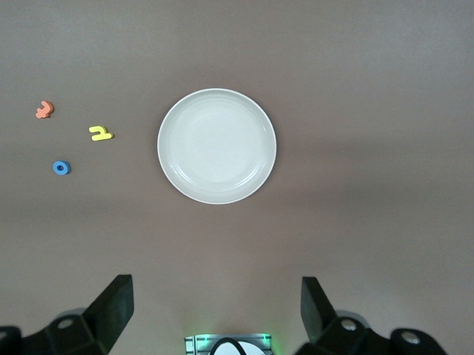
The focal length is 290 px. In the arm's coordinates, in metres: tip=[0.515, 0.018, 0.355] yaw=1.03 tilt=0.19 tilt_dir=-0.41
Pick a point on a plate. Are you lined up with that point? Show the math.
Plate: at (218, 140)
Where the gripper would land: (225, 152)
Error right in the image ≈ -0.012 m
Error up in the image ≈ 0.021 m
Image right, in the arm's axes = (cos(yaw), sin(yaw)) = (cos(1.03), sin(1.03)) = (0.515, 0.857)
Image up, in the arm's axes = (-sin(yaw), cos(yaw)) = (-0.857, 0.515)
Move = error right × image right + error up × image up = -0.012 × (0.515, 0.857) + 0.021 × (-0.857, 0.515) = (-0.024, 0.001) m
Goal = tip + move = (0.515, 0.018) + (-0.024, 0.001) = (0.491, 0.019) m
Distance to move = √((-0.024)² + 0.001²) = 0.024 m
Lined up (within 0.02 m)? 0.024 ≥ 0.02, so no
